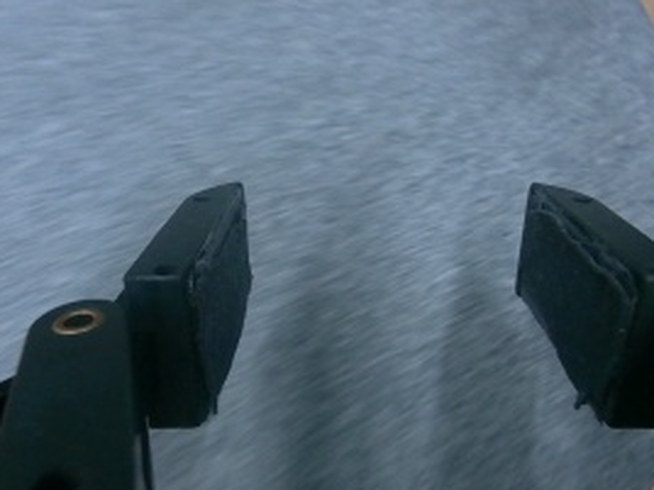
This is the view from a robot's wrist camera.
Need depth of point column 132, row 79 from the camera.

15.1 centimeters

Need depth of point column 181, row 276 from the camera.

6.9 centimeters

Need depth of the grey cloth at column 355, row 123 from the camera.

14.0 centimeters

